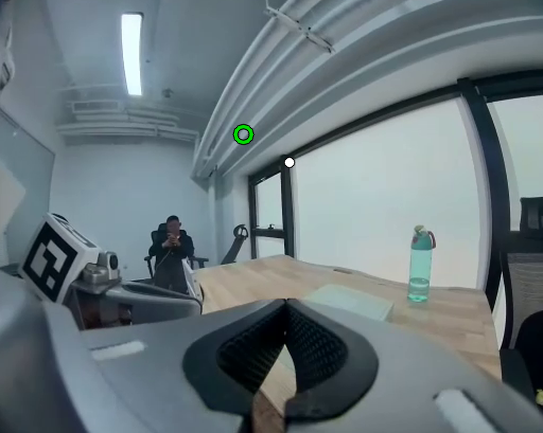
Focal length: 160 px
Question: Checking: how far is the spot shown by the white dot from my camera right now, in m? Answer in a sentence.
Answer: That's 1.7 m.

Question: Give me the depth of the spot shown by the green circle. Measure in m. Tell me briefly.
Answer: Looks like 1.6 m.

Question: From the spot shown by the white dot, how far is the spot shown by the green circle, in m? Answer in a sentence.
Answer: They're about 0.6 m apart.

